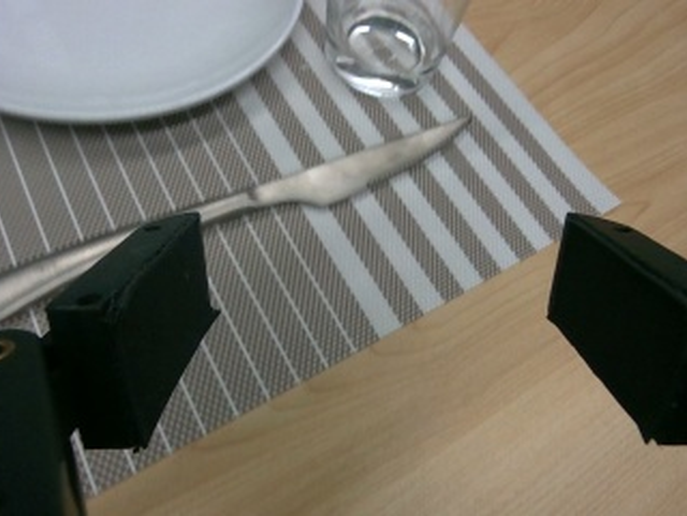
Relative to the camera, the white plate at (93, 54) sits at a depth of 230 mm.
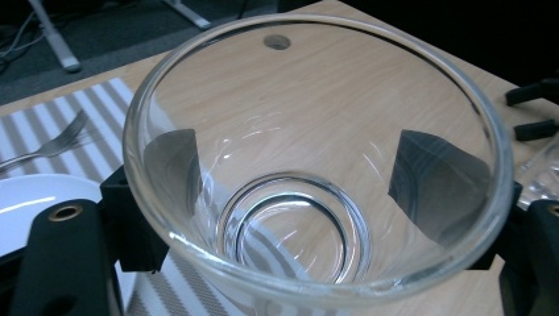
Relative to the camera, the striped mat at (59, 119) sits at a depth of 338 mm.
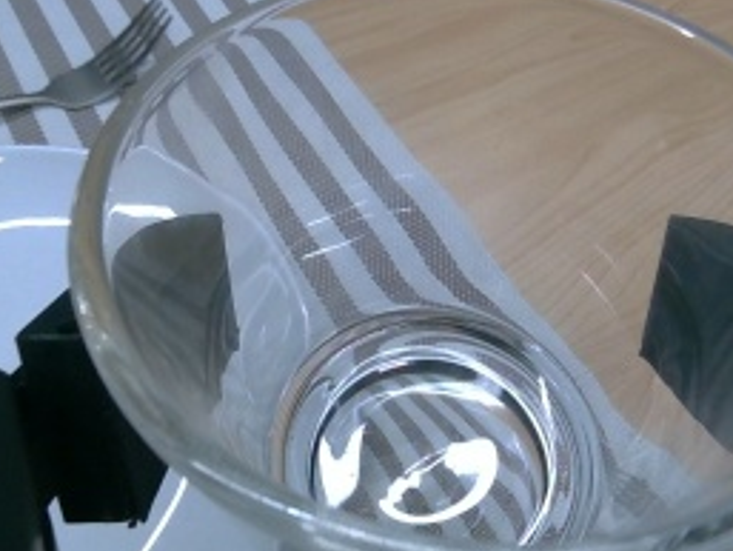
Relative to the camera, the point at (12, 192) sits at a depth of 232 mm.
